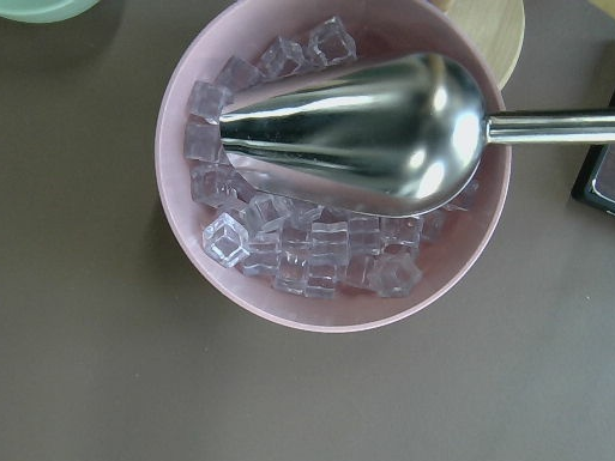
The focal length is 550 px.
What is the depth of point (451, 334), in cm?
41.2
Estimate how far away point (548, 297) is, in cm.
41.3
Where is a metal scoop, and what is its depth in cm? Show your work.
Position in the image: (386, 138)
Edge pixels: (437, 56), (462, 189)
Apparent span = sqrt((462 - 437)^2 + (189 - 56)^2) = 135 px
Physical span: about 7.2 cm
Distance = focal length * physical span / apparent span = 550 * 7.2 / 135 = 29.3 cm
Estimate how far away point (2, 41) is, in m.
0.396
